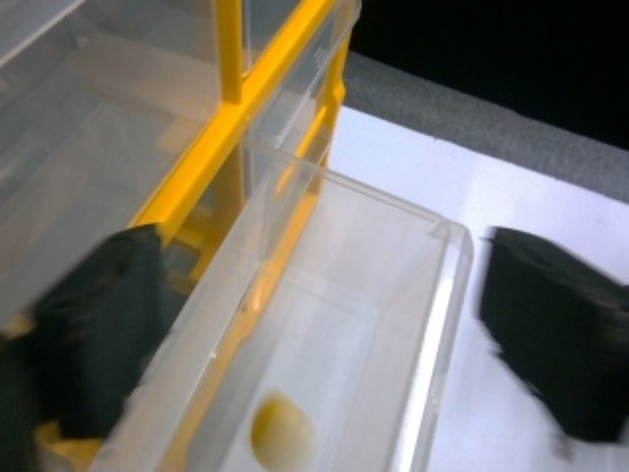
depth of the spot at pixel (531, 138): 128cm
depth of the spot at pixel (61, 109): 7cm
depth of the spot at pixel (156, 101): 10cm
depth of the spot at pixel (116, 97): 9cm
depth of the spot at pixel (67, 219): 8cm
